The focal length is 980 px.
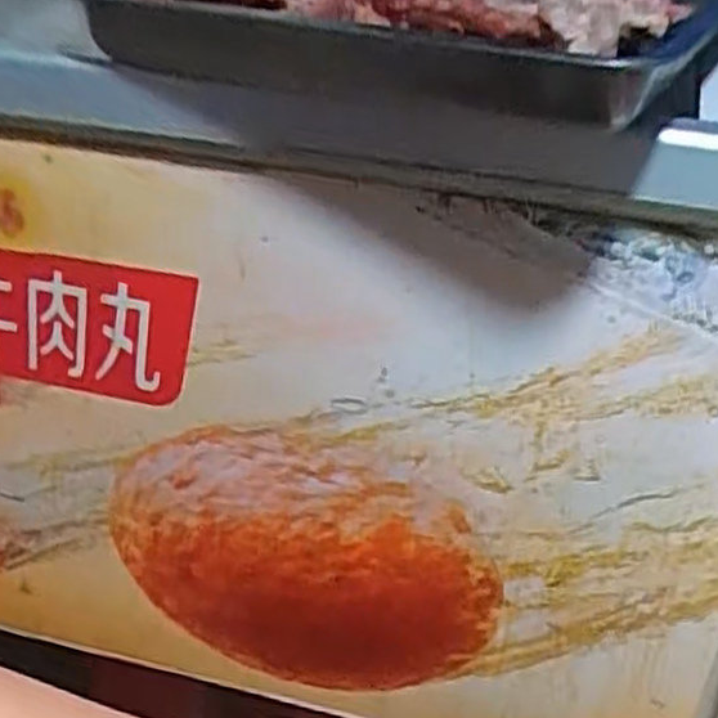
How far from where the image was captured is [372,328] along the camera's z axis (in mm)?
736

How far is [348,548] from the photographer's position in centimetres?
83.4

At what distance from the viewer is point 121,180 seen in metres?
0.733

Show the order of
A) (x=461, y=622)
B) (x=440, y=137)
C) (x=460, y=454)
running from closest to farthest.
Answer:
(x=440, y=137) < (x=460, y=454) < (x=461, y=622)

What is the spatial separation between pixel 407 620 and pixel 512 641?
0.306 ft

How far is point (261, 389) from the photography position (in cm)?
79.0

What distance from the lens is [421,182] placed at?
0.663 metres

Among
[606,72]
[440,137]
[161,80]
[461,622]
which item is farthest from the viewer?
[461,622]

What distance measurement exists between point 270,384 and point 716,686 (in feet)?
1.453

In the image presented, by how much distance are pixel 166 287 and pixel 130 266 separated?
31 mm

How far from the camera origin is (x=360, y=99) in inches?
24.18

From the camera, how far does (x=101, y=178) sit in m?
0.740

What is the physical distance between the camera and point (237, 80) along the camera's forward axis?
65.5 cm

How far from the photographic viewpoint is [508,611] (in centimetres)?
81.9

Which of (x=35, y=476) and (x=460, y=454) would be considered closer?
(x=460, y=454)

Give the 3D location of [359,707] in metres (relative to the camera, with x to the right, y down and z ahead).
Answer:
(0.001, 0.330, 0.914)

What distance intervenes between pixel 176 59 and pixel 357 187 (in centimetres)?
14.6

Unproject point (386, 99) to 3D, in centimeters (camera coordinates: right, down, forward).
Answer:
(1.7, -15.6, 60.4)

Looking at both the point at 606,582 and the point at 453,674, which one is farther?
the point at 453,674

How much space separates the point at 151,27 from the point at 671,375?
427 millimetres

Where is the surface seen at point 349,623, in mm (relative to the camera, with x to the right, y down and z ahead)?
(-9, 239, 875)

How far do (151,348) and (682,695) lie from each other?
0.528m
